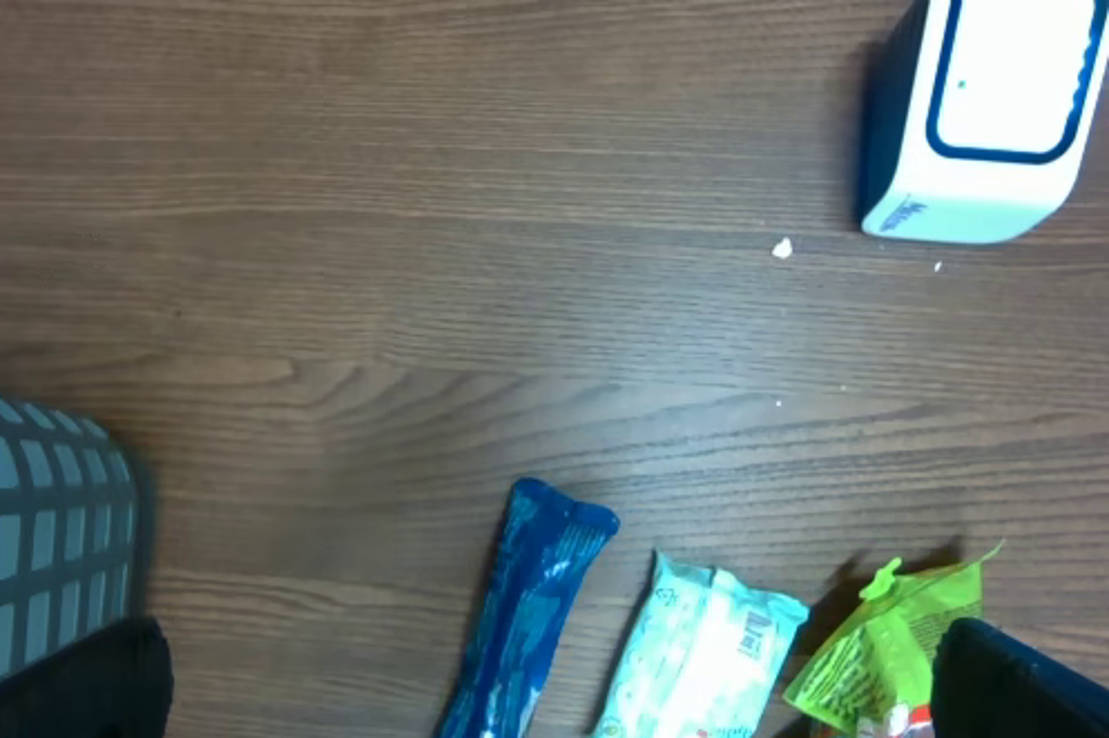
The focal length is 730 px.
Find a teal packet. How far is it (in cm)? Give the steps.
Position in the image: (699, 678)
Endpoints: (617, 661), (762, 717)
Span in pixels = √((762 − 617)² + (717 − 661)²) = 155 px
Real span ≈ 7.9 cm
Depth = focal length × real span ÷ span in pixels = 730 × 7.9 ÷ 155 = 37.2 cm
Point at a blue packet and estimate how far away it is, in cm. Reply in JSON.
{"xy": [521, 649], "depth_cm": 37.5}
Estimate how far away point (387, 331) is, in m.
0.418
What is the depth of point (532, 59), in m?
0.426
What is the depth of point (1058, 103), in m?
0.345
